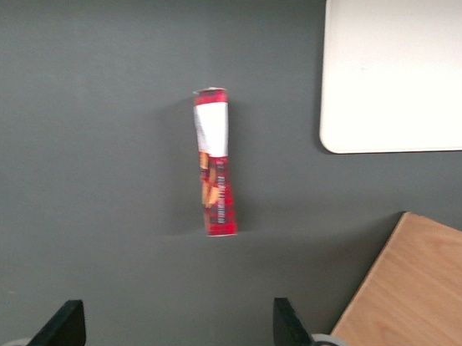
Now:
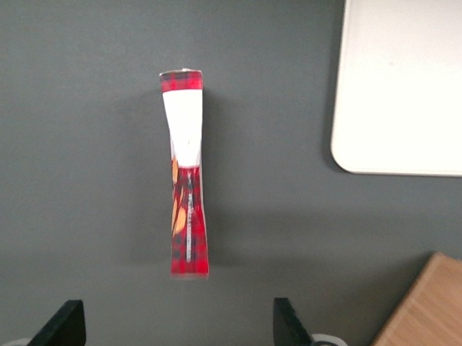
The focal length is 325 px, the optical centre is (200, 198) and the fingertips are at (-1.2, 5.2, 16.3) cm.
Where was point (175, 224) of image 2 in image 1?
[208, 198]
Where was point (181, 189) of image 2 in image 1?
[212, 173]
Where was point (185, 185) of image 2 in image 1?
[216, 169]
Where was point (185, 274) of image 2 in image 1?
[218, 233]
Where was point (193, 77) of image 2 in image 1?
[219, 93]
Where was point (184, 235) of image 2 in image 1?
[216, 205]
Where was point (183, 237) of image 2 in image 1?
[216, 207]
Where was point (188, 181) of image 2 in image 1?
[217, 167]
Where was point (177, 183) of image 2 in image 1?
[207, 169]
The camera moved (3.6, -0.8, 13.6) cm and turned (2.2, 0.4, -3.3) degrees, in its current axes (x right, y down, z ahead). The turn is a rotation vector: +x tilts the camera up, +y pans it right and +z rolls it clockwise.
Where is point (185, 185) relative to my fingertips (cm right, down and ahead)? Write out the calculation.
In image 1: (216, 169)
Lens distortion: small
With the camera's turn undone = (216, 169) rotated by (-2.2, -0.4, 3.3) degrees = (215, 182)
Parallax in x = 215 - 185 = 30 px
Pixels from centre = 215 - 200 = 15 px
Depth = (focal length * move right - pixels from centre * move ahead) / parallax = (325 * 3.6 - 15 * 13.6) / 30 = (1170 - 204) / 30 = 966 / 30 = 32.2 cm
Right of the camera = (x - centre x) * depth / focal length = (185 - 200) * 32.2 / 325 = -1.5 cm
Down from the camera = (y - centre y) * depth / focal length = (185 - 198) * 32.2 / 325 = -1.3 cm
From the fingertips = (right, down, depth) - fingertips = (-1.5, -1.3, 32.2) - (-1.2, 5.2, 16.3) = (-0.3, -6.5, 15.9) cm
Between the fingers? no
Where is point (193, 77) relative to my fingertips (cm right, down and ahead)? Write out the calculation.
In image 1: (219, 93)
Lens distortion: small
With the camera's turn undone = (219, 93) rotated by (-2.2, -0.4, 3.3) degrees = (222, 108)
Parallax in y = 108 - 77 = 31 px
Pixels from centre = 108 - 198 = -90 px
Depth = (focal length * move down - pixels from centre * move ahead) / parallax = (325 * (-0.8) - (-90) * 13.6) / 31 = (-260 - (-1224)) / 31 = 964 / 31 = 31.1 cm
Right of the camera = (x - centre x) * depth / focal length = (193 - 200) * 31.1 / 325 = -0.7 cm
Down from the camera = (y - centre y) * depth / focal length = (77 - 198) * 31.1 / 325 = -11.6 cm
From the fingertips = (right, down, depth) - fingertips = (-0.7, -11.6, 31.1) - (-1.2, 5.2, 16.3) = (0.5, -16.8, 14.8) cm
Between the fingers? no
